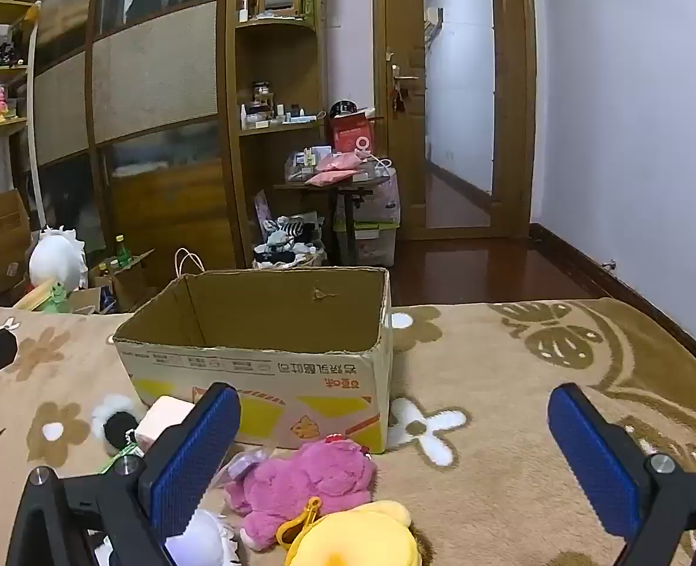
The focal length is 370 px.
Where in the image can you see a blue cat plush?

no blue cat plush in view

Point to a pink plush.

302,480

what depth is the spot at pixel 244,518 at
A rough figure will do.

roughly 24 centimetres

